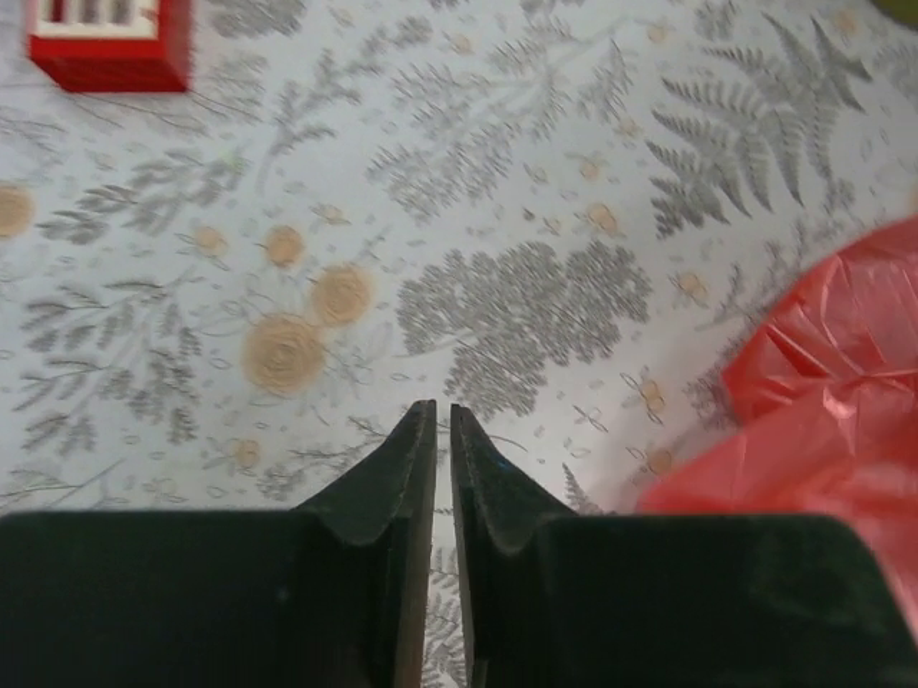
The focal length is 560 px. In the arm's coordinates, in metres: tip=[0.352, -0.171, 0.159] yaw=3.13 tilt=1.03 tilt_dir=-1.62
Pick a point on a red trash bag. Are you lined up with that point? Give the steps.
Red trash bag: at (824, 380)
Where the gripper would land, going straight down: (430, 425)
Offset right in the image ~ 0.186 m
Offset up in the image ~ 0.021 m
Image right, in the arm's axes = (cos(yaw), sin(yaw)) = (cos(3.13), sin(3.13)) = (-1.000, 0.012)
Image up, in the arm's axes = (-sin(yaw), cos(yaw)) = (-0.012, -1.000)
Move = offset right * image right + offset up * image up = 0.186 * (-1.000, 0.012) + 0.021 * (-0.012, -1.000) = (-0.186, -0.019) m
Target = tip + move = (0.352, -0.171) + (-0.186, -0.019) = (0.166, -0.190) m
Length of the move = sqrt((-0.186)**2 + (-0.019)**2) = 0.187 m
Lined up (within 0.02 m)? 0.187 >= 0.02, so no
